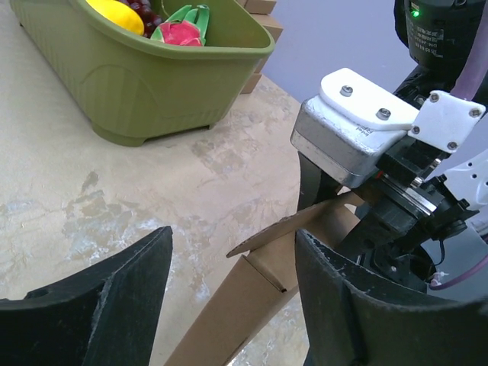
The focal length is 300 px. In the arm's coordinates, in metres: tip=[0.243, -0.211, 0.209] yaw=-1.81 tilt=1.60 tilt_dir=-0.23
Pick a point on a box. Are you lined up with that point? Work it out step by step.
Box: at (261, 282)
Going straight down, the gripper lands at: (153, 343)
Offset right in the picture ≈ 0.026 m
Offset up in the picture ≈ -0.011 m (as if seen from straight overhead; perspective puts the point's pixel above the landing spot)
Picture right, in the arm's axes = (cos(yaw), sin(yaw)) = (cos(-1.81), sin(-1.81)) = (-0.237, -0.972)
Picture up, in the arm's axes = (-sin(yaw), cos(yaw)) = (0.972, -0.237)
Move = offset right × picture right + offset up × picture up = 0.026 × (-0.237, -0.972) + (-0.011) × (0.972, -0.237) = (-0.017, -0.023) m
Goal = tip + move = (0.243, -0.211) + (-0.017, -0.023) = (0.226, -0.234) m
Distance to move = √((-0.017)² + (-0.023)²) = 0.029 m
Lined up (within 0.02 m)? 0.029 ≥ 0.02, so no
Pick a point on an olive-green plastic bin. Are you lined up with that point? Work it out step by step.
Olive-green plastic bin: at (141, 89)
Going straight down, the gripper lands at: (153, 343)
Offset right in the picture ≈ -0.082 m
Offset up in the picture ≈ 0.224 m
Picture right, in the arm's axes = (cos(yaw), sin(yaw)) = (cos(-1.81), sin(-1.81)) = (-0.237, -0.972)
Picture up, in the arm's axes = (-sin(yaw), cos(yaw)) = (0.972, -0.237)
Move = offset right × picture right + offset up × picture up = -0.082 × (-0.237, -0.972) + 0.224 × (0.972, -0.237) = (0.237, 0.027) m
Goal = tip + move = (0.243, -0.211) + (0.237, 0.027) = (0.480, -0.184) m
Distance to move = √(0.237² + 0.027²) = 0.239 m
Lined up (within 0.02 m)? 0.239 ≥ 0.02, so no
